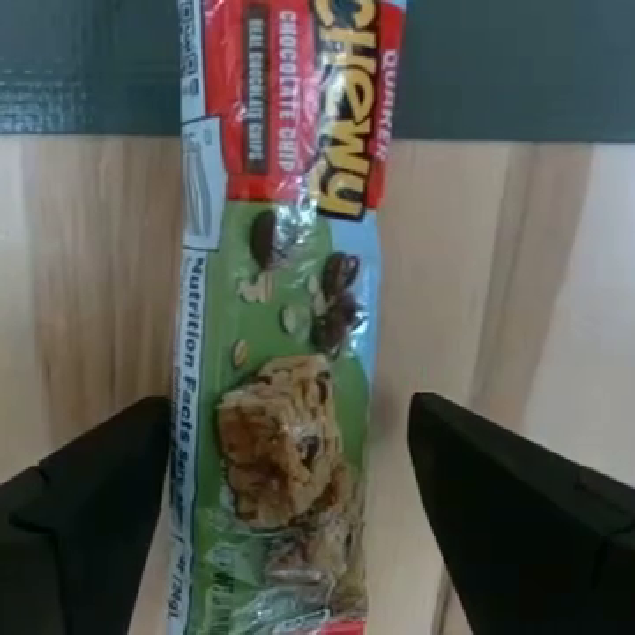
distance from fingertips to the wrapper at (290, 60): 6 centimetres.
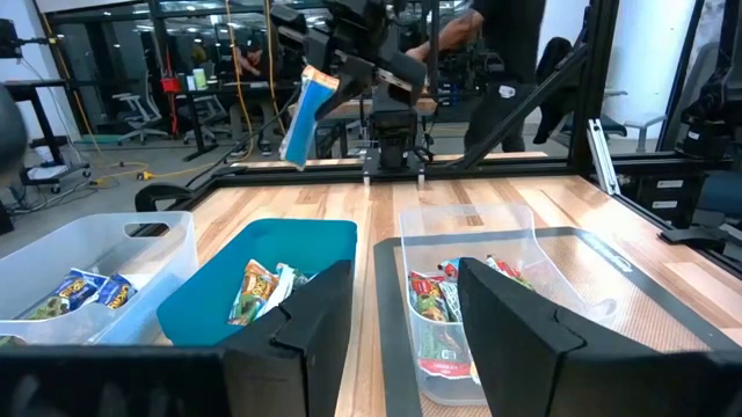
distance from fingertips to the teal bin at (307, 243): 34 centimetres.
